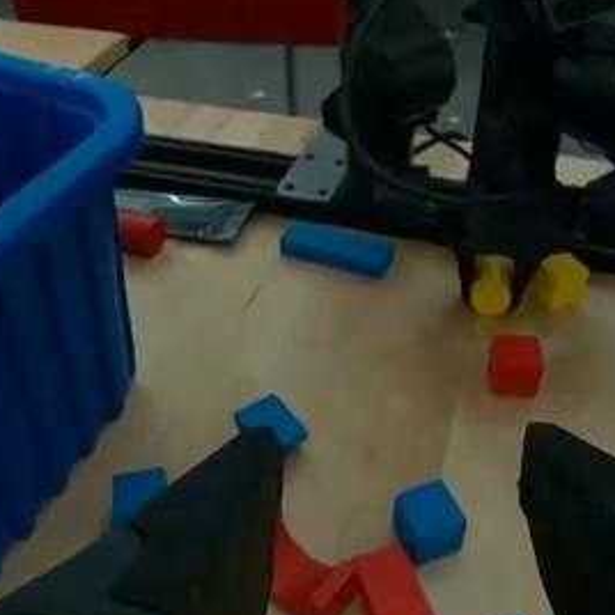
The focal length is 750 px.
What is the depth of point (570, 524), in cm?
8.9
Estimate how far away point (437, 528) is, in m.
0.399
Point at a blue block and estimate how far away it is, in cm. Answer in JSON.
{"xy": [315, 244], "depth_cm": 60.7}
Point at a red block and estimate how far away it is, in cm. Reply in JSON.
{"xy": [512, 363], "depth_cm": 48.8}
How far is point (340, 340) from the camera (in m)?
0.544
